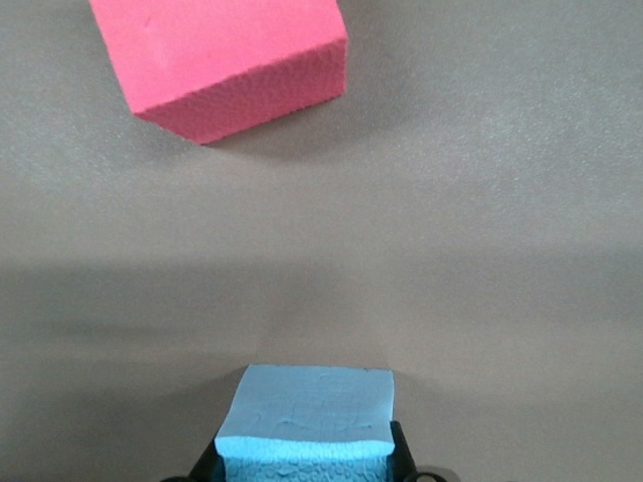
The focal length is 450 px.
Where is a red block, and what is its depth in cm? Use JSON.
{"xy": [206, 68], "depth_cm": 11.1}
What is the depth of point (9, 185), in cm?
17.6
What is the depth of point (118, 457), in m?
0.192
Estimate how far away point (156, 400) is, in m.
0.187
